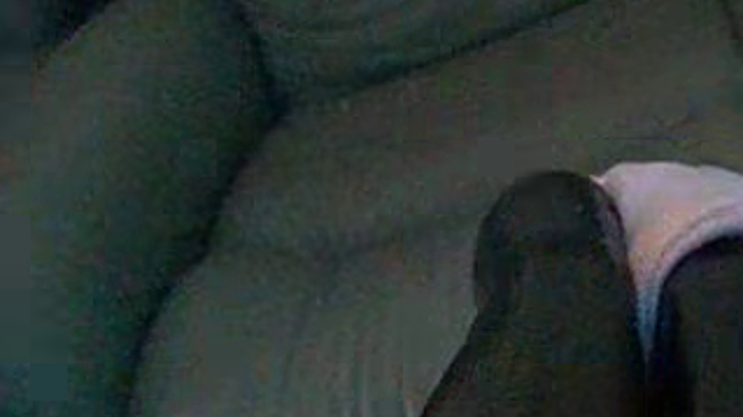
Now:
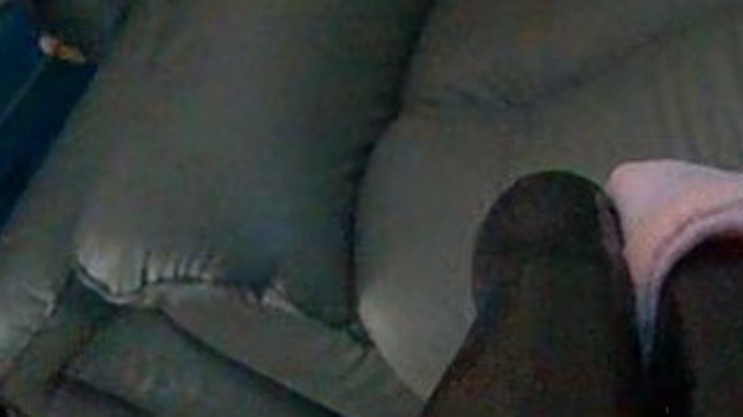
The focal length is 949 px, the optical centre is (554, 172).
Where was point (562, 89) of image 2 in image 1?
[372, 248]
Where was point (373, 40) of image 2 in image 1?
[188, 175]
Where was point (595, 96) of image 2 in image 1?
[401, 260]
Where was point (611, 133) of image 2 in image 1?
[411, 302]
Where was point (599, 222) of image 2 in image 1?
on the gripper
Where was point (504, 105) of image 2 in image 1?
[312, 257]
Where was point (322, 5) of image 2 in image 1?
[137, 135]
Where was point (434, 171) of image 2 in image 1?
[230, 319]
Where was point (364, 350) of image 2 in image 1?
out of view
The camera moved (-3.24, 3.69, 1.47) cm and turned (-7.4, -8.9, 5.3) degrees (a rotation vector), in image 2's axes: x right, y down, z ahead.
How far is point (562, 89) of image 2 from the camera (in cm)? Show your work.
In image 1: (372, 248)
Lens distortion: small
Corrected for the turn = (372, 248) rotated by (7.4, 8.9, -5.3) degrees = (524, 134)
Parallax in y = 134 - 89 = 45 px
Pixels from centre = 134 - 172 = -38 px
Depth = (focal length · move down - pixels from centre · move ahead) / parallax = (949 · 3.69 - (-38) · 1.47) / 45 = (3501.81 - (-55.86)) / 45 = 3557.67 / 45 = 79.1 cm
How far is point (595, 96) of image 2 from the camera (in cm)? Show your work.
In image 1: (401, 260)
Lens distortion: small
Corrected for the turn = (401, 260) rotated by (7.4, 8.9, -5.3) degrees = (553, 144)
Parallax in y = 144 - 96 = 48 px
Pixels from centre = 144 - 172 = -28 px
Depth = (focal length · move down - pixels from centre · move ahead) / parallax = (949 · 3.69 - (-28) · 1.47) / 48 = (3501.81 - (-41.16)) / 48 = 3542.97 / 48 = 73.8 cm
